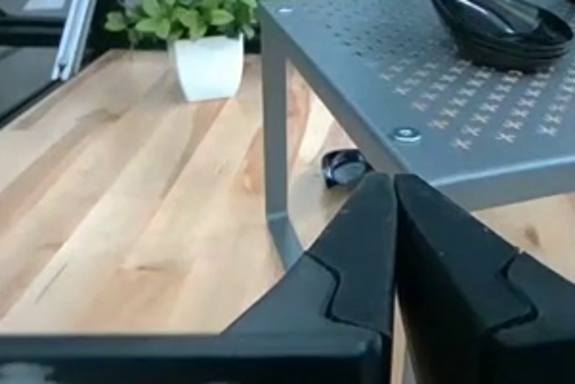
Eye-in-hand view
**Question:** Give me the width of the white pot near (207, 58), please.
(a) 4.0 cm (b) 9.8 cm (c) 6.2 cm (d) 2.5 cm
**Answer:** c

